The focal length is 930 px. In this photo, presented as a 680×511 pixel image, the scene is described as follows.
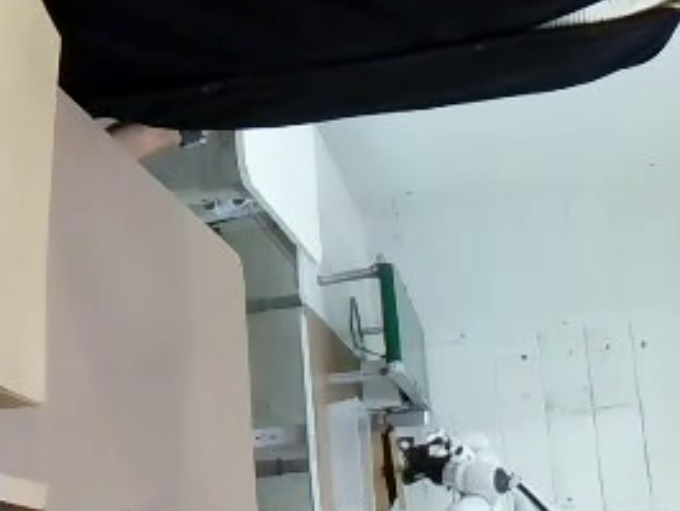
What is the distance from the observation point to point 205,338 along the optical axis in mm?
1073

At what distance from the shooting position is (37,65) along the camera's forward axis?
21.26 inches

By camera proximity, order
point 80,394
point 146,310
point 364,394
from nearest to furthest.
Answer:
point 80,394 < point 146,310 < point 364,394

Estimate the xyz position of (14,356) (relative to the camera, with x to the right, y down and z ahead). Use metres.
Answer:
(-0.174, 0.053, 0.472)

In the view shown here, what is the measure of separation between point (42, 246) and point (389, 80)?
0.366 meters

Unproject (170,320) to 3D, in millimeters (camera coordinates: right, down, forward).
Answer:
(-181, 68, 972)

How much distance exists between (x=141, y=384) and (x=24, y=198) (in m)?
0.394

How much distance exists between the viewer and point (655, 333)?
3.430m

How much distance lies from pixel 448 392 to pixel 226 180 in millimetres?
2132

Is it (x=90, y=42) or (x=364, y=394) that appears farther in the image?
(x=364, y=394)

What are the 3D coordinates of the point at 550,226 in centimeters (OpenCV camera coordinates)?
(84.7, -12.1, 366.6)

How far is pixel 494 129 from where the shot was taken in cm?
348.3

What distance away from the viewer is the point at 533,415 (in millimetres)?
3416

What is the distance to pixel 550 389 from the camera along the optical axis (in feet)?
11.265

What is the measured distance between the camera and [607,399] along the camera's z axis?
3378 mm

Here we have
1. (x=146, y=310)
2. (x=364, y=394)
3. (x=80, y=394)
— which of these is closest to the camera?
(x=80, y=394)

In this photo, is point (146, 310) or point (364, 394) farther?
point (364, 394)

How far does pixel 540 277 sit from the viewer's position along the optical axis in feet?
11.810

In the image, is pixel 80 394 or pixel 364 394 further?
pixel 364 394

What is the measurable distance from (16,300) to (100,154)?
1.254 feet

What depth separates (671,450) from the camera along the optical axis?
3.267 m

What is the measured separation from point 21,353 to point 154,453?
0.416 metres

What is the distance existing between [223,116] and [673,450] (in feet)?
9.512
